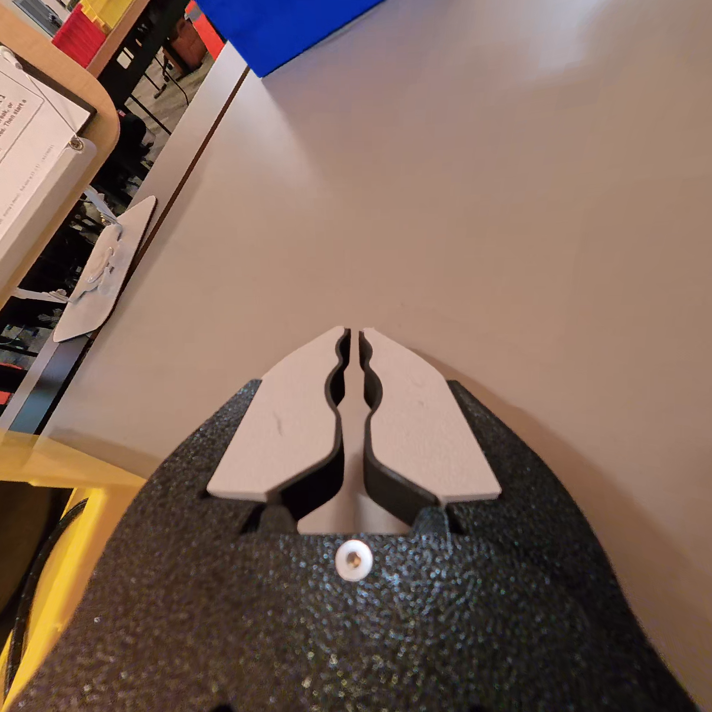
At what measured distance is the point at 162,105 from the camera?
3.739 metres

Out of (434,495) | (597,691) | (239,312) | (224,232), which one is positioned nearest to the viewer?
(597,691)

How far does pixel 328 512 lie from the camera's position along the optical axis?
149mm

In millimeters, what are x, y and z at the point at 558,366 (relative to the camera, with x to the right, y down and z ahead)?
(84, 5, 123)

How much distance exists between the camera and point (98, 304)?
0.399 metres

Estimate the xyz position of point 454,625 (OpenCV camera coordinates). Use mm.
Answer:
(14, 38, 42)

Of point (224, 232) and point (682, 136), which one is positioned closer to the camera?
point (682, 136)

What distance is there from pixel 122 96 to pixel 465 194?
1862 millimetres

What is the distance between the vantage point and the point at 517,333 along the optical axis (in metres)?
0.136

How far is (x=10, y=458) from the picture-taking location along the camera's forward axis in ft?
0.567

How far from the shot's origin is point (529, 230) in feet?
0.492

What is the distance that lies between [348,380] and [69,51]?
75.66 inches

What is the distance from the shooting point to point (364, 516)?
0.460 feet

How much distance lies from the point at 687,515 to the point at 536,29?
28.3 centimetres

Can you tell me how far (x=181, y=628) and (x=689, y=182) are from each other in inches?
8.36

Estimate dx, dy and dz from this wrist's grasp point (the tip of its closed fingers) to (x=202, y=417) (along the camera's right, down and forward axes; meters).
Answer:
(-0.113, 0.056, 0.078)

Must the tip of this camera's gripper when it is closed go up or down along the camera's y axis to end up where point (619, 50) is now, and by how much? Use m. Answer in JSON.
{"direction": "up", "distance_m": 0.154}

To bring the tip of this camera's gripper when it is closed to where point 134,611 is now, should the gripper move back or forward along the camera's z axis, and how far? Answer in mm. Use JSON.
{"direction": "back", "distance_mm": 100}

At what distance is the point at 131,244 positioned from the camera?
1.371ft

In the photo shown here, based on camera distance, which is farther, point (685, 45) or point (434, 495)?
point (685, 45)

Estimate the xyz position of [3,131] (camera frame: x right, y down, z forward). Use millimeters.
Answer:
(-335, -213, 284)

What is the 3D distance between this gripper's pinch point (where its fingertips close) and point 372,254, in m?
0.078

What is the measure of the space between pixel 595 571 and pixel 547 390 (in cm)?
8.3

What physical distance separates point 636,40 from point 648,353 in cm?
17.6

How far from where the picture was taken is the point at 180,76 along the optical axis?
150.56 inches

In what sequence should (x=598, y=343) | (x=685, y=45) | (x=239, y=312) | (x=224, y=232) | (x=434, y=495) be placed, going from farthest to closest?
1. (x=224, y=232)
2. (x=239, y=312)
3. (x=685, y=45)
4. (x=598, y=343)
5. (x=434, y=495)
